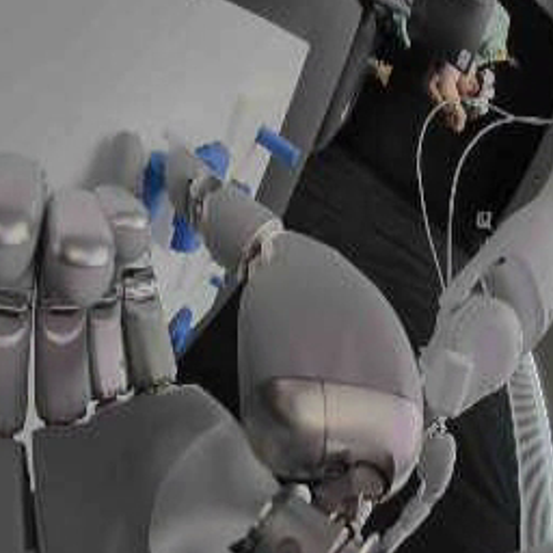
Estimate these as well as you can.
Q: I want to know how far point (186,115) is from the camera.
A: 149 mm
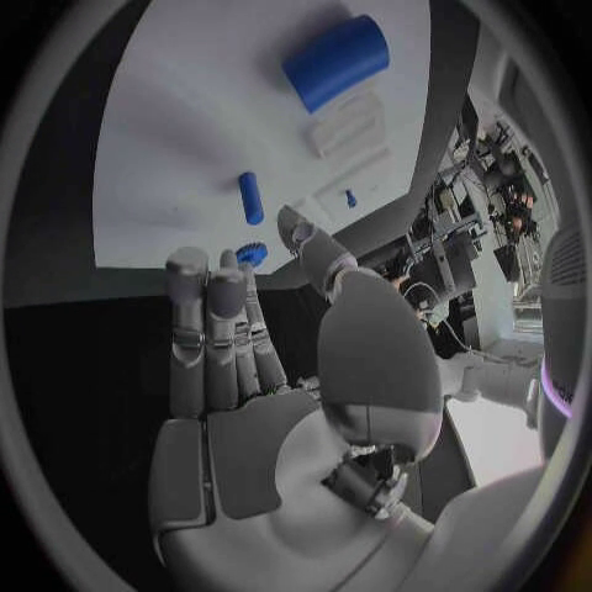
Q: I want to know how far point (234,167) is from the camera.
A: 139 mm
